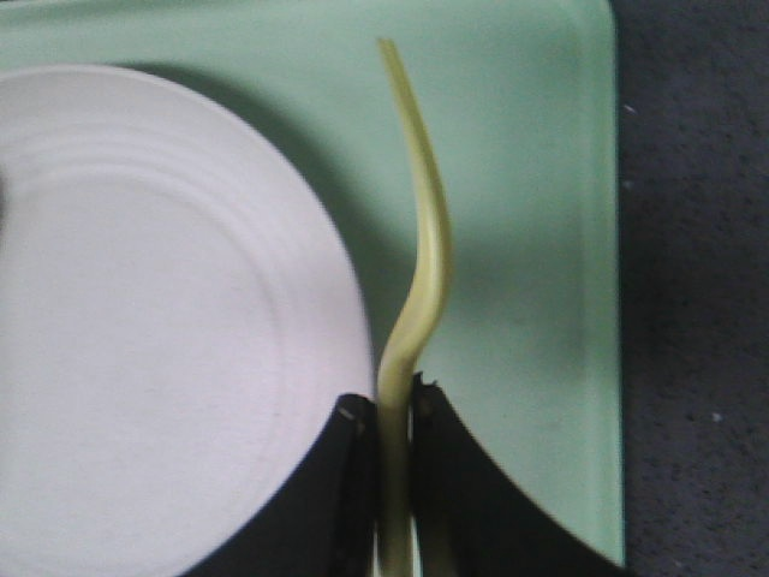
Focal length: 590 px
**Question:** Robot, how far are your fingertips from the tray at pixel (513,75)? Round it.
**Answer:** 15 centimetres

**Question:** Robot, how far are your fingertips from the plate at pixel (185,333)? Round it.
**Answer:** 13 centimetres

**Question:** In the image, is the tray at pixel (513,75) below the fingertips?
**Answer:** no

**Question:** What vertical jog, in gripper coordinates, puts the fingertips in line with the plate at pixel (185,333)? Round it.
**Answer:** down by 3 centimetres

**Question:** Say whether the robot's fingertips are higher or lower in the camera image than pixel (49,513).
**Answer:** higher

